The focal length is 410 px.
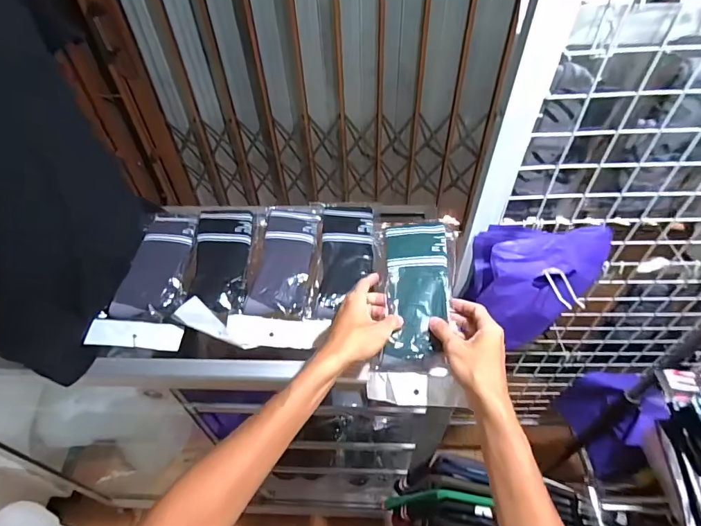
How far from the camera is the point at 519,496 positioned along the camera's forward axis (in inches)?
16.02

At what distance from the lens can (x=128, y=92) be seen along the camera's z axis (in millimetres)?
1640

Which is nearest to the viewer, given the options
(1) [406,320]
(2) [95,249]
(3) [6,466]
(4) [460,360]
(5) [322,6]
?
(4) [460,360]

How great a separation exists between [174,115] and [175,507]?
1.778m

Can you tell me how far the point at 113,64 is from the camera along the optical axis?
1549mm

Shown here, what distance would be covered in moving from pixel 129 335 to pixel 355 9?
1.356m

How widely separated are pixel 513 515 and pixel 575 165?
42.7 centimetres

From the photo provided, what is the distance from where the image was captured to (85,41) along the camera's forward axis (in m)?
1.530

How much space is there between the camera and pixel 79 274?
1.981ft

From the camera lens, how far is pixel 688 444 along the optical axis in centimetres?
46.6

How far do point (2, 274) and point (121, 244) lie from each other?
0.169 meters

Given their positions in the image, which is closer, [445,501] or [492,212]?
[492,212]

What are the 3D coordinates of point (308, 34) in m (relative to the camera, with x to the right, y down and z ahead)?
(-0.158, -0.848, 1.525)

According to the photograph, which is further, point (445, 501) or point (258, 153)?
point (258, 153)

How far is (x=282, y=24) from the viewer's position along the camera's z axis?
154.5 centimetres

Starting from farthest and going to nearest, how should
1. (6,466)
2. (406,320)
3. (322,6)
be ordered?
(322,6), (6,466), (406,320)

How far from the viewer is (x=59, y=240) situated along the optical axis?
23.08 inches

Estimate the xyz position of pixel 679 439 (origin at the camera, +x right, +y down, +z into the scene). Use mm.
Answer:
(372, 200, 476)

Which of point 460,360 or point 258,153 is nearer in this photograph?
point 460,360

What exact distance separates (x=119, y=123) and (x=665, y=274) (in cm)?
198.4

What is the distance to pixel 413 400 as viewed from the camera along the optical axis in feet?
1.798

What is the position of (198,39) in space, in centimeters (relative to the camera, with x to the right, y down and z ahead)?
(-58.5, -85.5, 156.1)

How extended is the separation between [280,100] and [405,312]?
56.53 inches
